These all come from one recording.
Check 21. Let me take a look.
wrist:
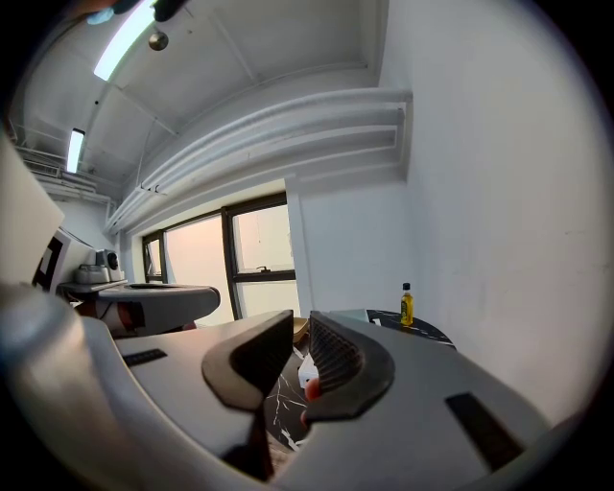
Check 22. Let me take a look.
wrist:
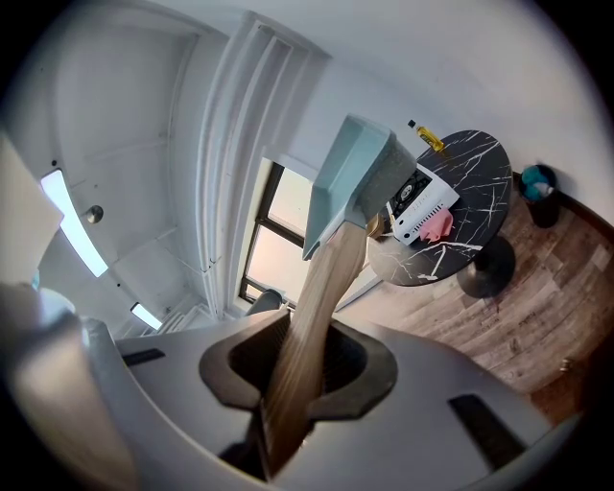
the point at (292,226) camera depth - 2.042 m
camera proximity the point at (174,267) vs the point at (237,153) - the point at (237,153)
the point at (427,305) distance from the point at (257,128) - 2.134 m
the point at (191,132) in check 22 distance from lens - 1.175 m
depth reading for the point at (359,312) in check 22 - 1.718 m
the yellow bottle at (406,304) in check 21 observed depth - 0.577 m
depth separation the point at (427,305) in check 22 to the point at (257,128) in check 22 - 0.265 m
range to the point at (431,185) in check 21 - 0.737 m
